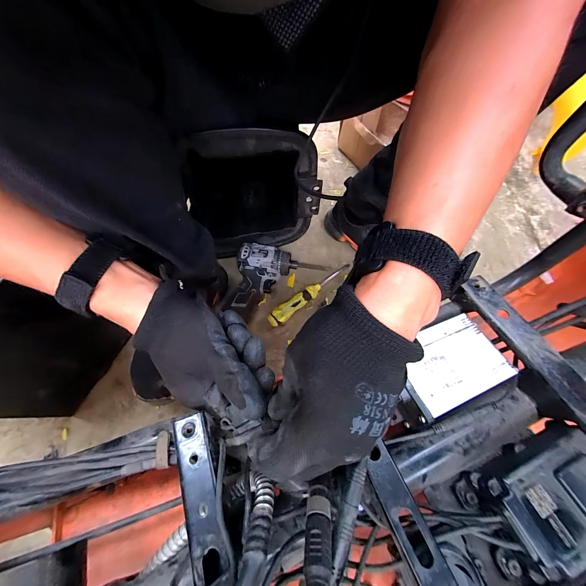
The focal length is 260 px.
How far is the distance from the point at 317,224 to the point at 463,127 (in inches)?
17.55

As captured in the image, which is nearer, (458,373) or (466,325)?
(458,373)

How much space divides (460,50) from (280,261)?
36.7 cm

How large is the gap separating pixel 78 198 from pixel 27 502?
8.73 inches

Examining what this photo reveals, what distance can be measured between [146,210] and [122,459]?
20.8 centimetres

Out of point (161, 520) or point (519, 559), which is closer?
point (519, 559)

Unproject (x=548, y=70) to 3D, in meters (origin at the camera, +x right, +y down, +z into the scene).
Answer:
(0.142, -0.124, 0.142)

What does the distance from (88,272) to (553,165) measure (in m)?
0.406

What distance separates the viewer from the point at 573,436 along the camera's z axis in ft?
0.658

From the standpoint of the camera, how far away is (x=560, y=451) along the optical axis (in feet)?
0.638

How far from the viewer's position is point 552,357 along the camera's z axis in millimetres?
220

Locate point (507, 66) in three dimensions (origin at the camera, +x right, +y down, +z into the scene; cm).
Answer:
(12.0, -12.7, 14.3)

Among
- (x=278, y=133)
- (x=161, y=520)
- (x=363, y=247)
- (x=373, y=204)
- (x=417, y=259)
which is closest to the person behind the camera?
(x=417, y=259)

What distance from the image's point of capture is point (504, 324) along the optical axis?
0.241 m

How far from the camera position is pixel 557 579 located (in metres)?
0.163

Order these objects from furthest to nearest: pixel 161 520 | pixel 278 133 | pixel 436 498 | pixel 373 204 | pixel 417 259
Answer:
pixel 373 204, pixel 278 133, pixel 161 520, pixel 436 498, pixel 417 259

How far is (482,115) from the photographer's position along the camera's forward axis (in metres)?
0.144

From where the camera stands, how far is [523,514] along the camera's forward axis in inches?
6.88

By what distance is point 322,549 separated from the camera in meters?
0.135

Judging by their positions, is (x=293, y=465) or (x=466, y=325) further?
(x=466, y=325)

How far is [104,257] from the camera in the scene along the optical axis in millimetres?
201

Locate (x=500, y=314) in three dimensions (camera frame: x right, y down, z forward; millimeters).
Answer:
(200, 20, 246)

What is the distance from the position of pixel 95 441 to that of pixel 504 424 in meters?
0.538
